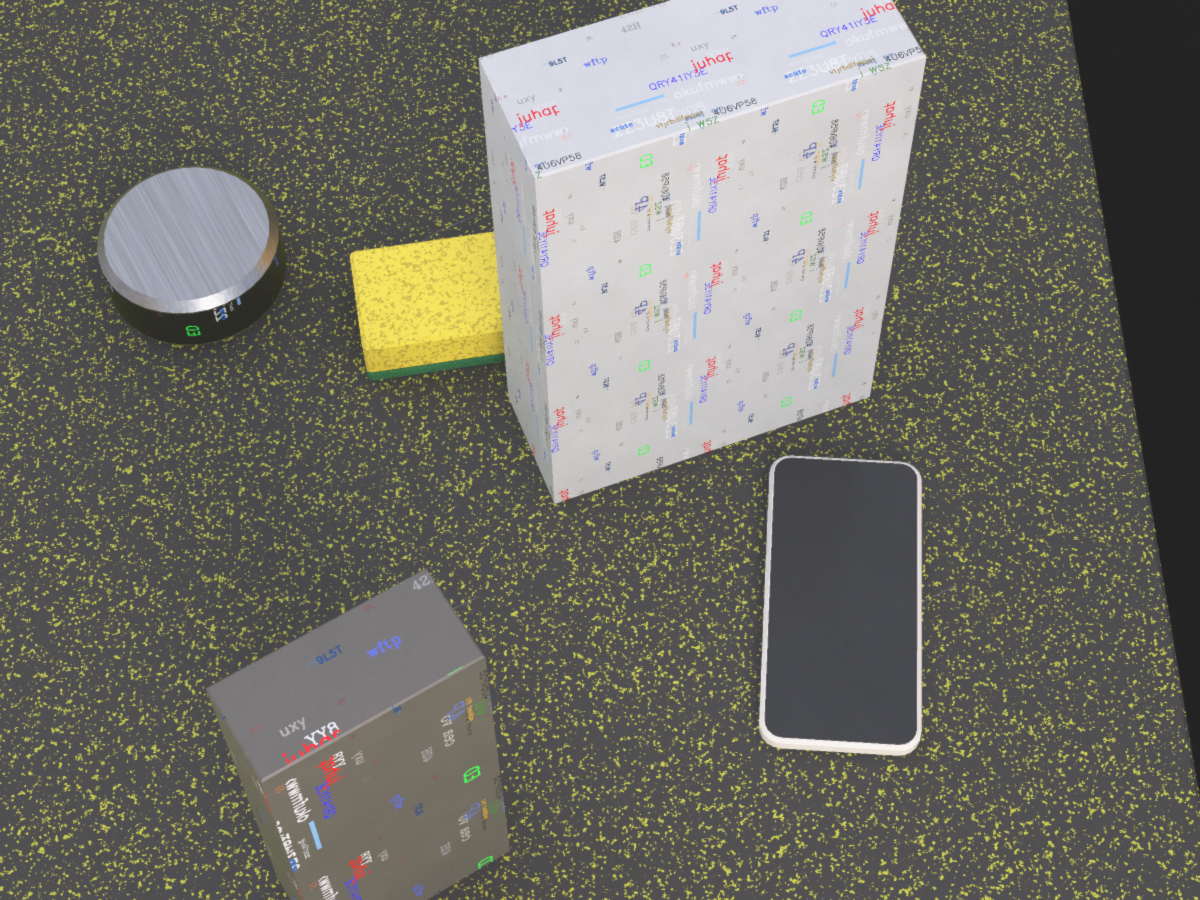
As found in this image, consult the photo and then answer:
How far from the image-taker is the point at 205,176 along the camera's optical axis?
1082 millimetres

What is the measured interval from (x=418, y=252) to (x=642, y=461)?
148 mm

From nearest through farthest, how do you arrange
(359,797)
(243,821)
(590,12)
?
(359,797), (243,821), (590,12)

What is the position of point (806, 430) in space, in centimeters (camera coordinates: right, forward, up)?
(9.5, 104.7, 0.9)

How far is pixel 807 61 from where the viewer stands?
85.0cm

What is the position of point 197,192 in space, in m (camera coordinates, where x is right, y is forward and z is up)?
(-0.190, 1.078, 0.122)

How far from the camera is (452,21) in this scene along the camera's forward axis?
117.6 cm

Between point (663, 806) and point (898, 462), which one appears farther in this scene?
point (898, 462)

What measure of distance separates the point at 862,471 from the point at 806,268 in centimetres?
12.3

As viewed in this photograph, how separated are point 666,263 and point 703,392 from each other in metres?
0.11

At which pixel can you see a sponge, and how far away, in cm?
(428, 306), 105.1 cm

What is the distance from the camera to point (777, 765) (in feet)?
3.16

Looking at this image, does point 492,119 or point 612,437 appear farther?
point 612,437

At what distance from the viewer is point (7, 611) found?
3.295 ft

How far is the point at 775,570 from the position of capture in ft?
3.28

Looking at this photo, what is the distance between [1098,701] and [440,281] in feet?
1.15

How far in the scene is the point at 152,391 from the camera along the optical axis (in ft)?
3.48

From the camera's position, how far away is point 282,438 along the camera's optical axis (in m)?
1.05
